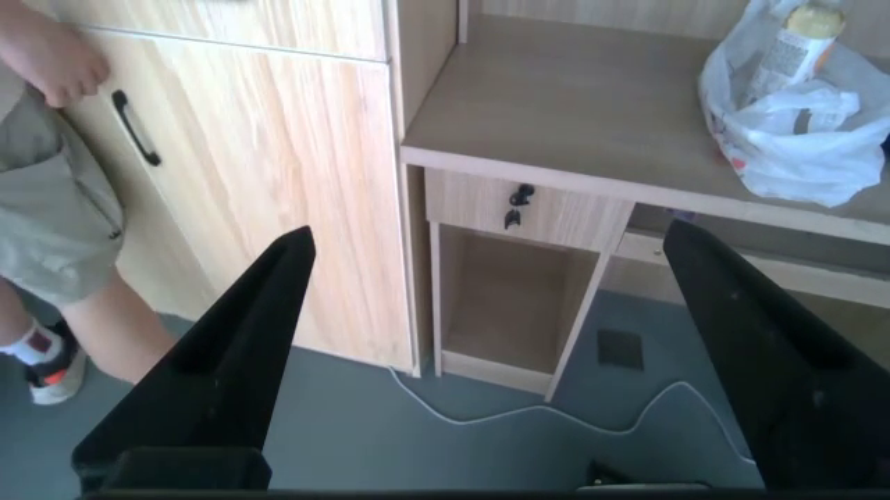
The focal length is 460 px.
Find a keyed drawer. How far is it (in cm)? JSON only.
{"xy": [570, 220], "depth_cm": 62.7}
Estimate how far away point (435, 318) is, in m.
0.899
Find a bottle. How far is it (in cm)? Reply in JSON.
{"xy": [811, 29], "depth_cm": 55.8}
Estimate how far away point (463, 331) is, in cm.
102.1
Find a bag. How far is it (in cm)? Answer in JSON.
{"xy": [816, 165], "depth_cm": 50.4}
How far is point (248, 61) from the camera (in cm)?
55.4
